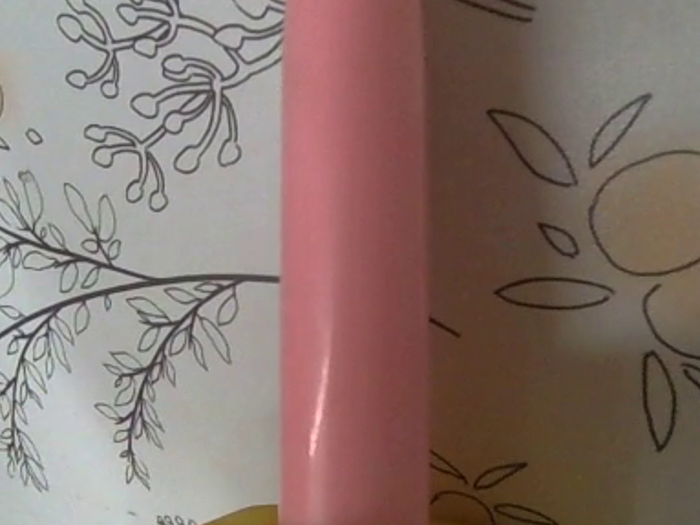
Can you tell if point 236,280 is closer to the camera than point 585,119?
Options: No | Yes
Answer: No
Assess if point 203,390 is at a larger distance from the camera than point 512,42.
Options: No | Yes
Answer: Yes
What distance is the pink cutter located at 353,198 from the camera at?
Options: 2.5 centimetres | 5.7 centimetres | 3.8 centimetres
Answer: 5.7 centimetres
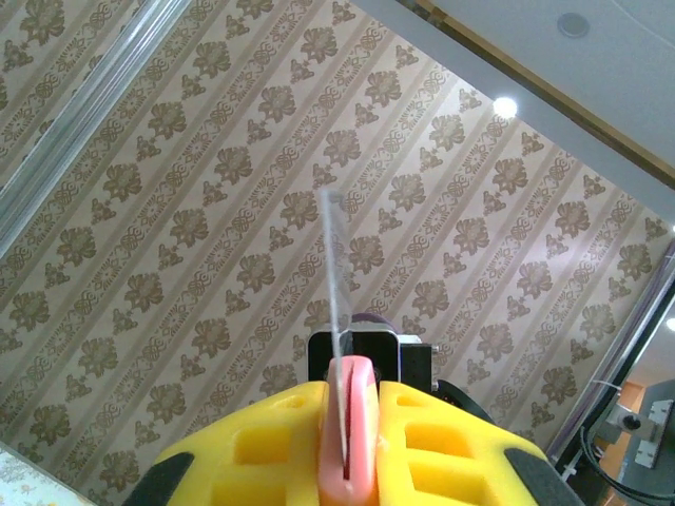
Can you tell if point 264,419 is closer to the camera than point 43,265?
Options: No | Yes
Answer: Yes
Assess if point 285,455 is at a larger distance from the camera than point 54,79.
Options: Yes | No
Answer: No
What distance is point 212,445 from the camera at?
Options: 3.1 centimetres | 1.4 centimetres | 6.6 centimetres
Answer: 6.6 centimetres
